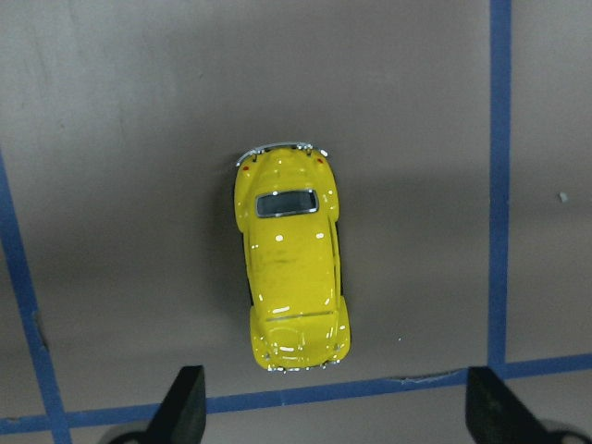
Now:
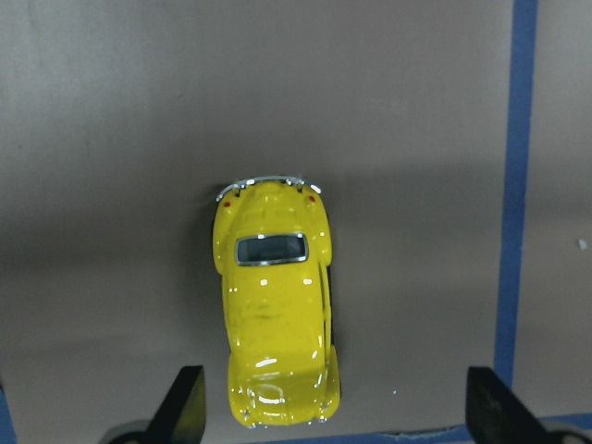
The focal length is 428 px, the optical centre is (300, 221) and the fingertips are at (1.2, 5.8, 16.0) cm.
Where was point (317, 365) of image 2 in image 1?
[330, 310]
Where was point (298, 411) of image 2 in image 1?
[311, 351]
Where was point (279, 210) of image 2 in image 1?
[292, 170]
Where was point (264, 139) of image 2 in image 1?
[276, 110]
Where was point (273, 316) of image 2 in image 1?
[290, 261]
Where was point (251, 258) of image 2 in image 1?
[269, 212]
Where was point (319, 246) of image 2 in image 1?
[328, 203]
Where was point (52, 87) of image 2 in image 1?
[90, 72]
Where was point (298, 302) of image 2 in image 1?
[311, 247]
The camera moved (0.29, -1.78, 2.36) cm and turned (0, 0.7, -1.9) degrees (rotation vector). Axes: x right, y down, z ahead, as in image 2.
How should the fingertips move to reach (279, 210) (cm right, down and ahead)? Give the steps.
Match in image 1: (292, 170)
Lens distortion: small
Corrected for the turn = (292, 170) rotated by (0, -0.7, 1.9) degrees = (288, 170)
Shift in y = 170 − 210 = -40 px
Pixels from centre = 170 − 221 = -51 px
Depth = (focal length × move down − pixels from centre × move ahead) ÷ shift = (428 × (-1.78) − (-51) × 2.36) ÷ (-40) = (-761.84 − (-120.36)) ÷ (-40) = -641.48 ÷ (-40) = 16.0 cm
Right of the camera = (x − centre x) × depth ÷ focal length = (279 − 300) × 16.0 ÷ 428 = -0.8 cm
Down from the camera = (y − centre y) × depth ÷ focal length = (210 − 221) × 16.0 ÷ 428 = -0.4 cm
From the fingertips = (right, down, depth) − fingertips = (-0.8, -0.4, 16.0) − (1.2, 5.8, 16.0) = (-2.0, -6.2, 0.0) cm
Would closing now pinch that exact spot? no
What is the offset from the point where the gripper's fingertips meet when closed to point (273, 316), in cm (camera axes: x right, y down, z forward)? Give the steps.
Match in image 1: (290, 261)
Lens distortion: small
Corrected for the turn = (290, 261) rotated by (0, -0.7, 1.9) degrees = (283, 261)
Shift in y = 261 − 316 = -55 px
Pixels from centre = 261 − 221 = 40 px
Depth = (focal length × move down − pixels from centre × move ahead) ÷ shift = (428 × (-1.78) − 40 × 2.36) ÷ (-55) = (-761.84 − 94.4) ÷ (-55) = -856.24 ÷ (-55) = 15.6 cm
Right of the camera = (x − centre x) × depth ÷ focal length = (273 − 300) × 15.6 ÷ 428 = -1.0 cm
Down from the camera = (y − centre y) × depth ÷ focal length = (316 − 221) × 15.6 ÷ 428 = 3.5 cm
From the fingertips = (right, down, depth) − fingertips = (-1.0, 3.5, 15.6) − (1.2, 5.8, 16.0) = (-2.2, -2.3, -0.4) cm
Would closing now pinch that exact spot? no
